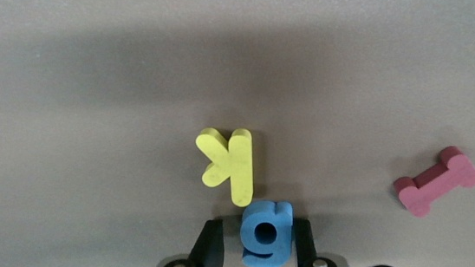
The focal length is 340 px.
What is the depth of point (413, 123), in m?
0.137
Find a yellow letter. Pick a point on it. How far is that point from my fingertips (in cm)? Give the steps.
Where the fingertips would meet: at (257, 238), depth ≈ 16.4 cm
Yellow letter: at (231, 163), depth ≈ 13.7 cm
Forward = object depth - fingertip depth = 13.7 - 16.4 = -2.7 cm
Right of the fingertips ≈ -0.8 cm
Down from the fingertips ≈ -4.1 cm
Straight-line distance = √(forward² + right² + down²) = √((-2.7)² + (-0.8)² + (-4.1)²) = 5.0 cm
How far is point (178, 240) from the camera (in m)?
0.160
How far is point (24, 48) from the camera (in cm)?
13.1
